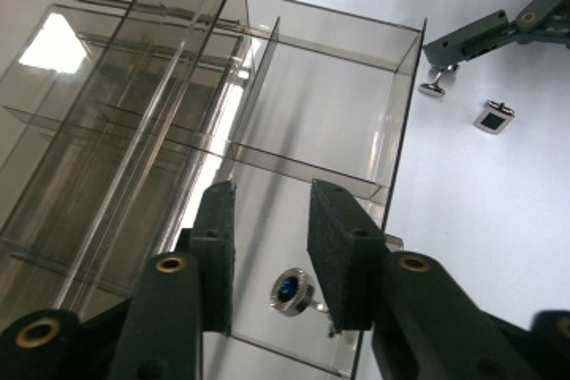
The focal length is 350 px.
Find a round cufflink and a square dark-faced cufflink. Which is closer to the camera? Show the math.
Round cufflink: at (292, 293), depth ≈ 13.1 cm
Square dark-faced cufflink: at (497, 114), depth ≈ 21.7 cm
Depths: 13.1 < 21.7
Closer: round cufflink
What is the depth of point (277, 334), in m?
0.196
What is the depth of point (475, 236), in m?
0.204
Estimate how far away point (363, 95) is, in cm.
24.5
